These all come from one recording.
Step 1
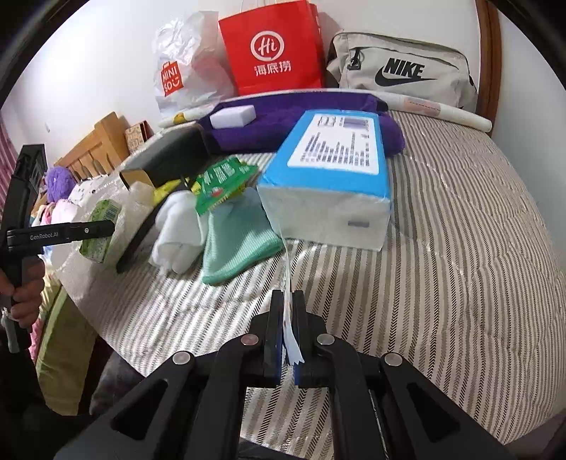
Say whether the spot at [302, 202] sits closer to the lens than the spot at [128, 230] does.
yep

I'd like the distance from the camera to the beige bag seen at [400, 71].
30.8 centimetres or so.

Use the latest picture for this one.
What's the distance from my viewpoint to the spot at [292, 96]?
38.6 centimetres.

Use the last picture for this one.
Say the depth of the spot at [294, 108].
About 38.9 centimetres.

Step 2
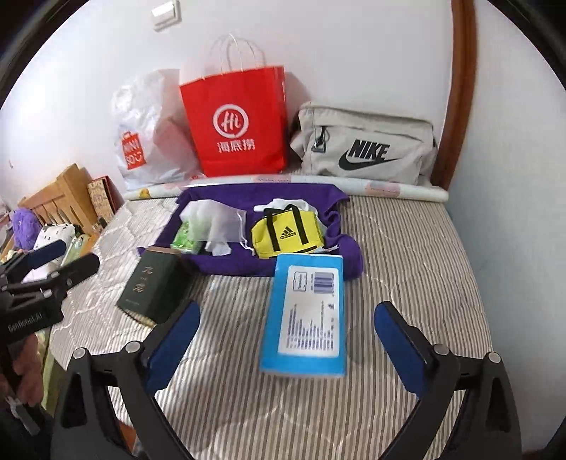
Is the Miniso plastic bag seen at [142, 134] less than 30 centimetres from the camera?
nope

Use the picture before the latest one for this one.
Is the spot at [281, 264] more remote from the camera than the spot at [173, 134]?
nope

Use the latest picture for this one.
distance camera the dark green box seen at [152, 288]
I'd estimate 26.0 centimetres.

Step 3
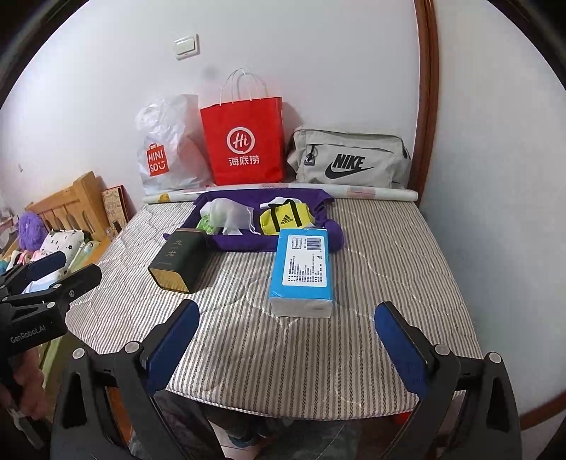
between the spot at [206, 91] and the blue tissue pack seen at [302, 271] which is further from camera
That would be the spot at [206, 91].

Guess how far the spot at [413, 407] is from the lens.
Around 19.8 centimetres.

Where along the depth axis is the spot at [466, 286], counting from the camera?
Approximately 44.8 centimetres.

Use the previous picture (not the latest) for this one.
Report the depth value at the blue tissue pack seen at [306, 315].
23.4 centimetres from the camera.

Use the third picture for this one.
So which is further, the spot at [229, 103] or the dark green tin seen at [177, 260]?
The spot at [229, 103] is further.

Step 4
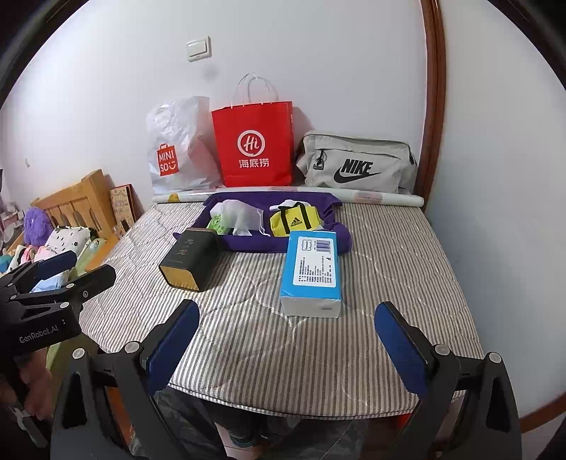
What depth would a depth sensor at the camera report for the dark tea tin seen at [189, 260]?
Roughly 36.0 centimetres from the viewpoint.

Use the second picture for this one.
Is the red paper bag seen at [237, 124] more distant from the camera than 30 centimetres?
yep

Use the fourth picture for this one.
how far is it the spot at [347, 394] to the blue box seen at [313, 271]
Looks like 19.5 centimetres.

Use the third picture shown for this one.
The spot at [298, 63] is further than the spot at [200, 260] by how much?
11.0 centimetres, approximately.

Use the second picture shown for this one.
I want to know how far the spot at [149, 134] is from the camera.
40.0 centimetres.

